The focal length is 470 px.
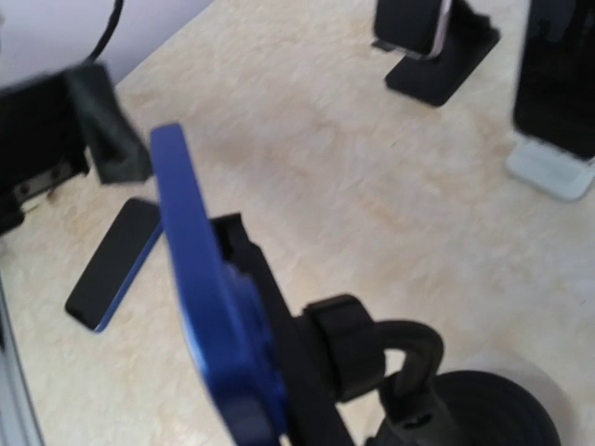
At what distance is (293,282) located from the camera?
38.9 cm

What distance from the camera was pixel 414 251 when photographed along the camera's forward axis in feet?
1.18

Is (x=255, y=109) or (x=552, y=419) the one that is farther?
(x=255, y=109)

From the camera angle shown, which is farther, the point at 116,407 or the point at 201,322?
the point at 116,407

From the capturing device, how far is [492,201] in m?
0.35

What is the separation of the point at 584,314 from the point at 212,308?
1.006ft

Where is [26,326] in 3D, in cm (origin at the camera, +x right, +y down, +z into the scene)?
(-30.8, 11.9, 49.9)

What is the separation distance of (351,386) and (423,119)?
1.196 ft

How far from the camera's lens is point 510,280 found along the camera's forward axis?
0.32 metres

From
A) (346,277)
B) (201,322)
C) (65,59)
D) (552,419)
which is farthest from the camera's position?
(65,59)

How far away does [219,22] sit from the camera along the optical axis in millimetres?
666

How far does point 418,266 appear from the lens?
0.35 m

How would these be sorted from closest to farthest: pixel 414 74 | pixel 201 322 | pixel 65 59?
pixel 201 322 < pixel 414 74 < pixel 65 59

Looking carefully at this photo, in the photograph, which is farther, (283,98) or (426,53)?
(283,98)

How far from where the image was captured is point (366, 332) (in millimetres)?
101

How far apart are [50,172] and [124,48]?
0.55 metres

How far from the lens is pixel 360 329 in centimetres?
10.1

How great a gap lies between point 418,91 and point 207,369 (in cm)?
42.1

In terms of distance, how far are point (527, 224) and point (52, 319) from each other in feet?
1.57

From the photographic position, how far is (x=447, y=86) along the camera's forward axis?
1.380ft

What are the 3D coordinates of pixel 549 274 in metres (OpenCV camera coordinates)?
(0.180, 0.036, 0.306)

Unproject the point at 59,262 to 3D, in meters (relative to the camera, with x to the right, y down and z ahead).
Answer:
(-0.279, 0.047, 0.531)

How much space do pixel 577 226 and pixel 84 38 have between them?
70.3 cm
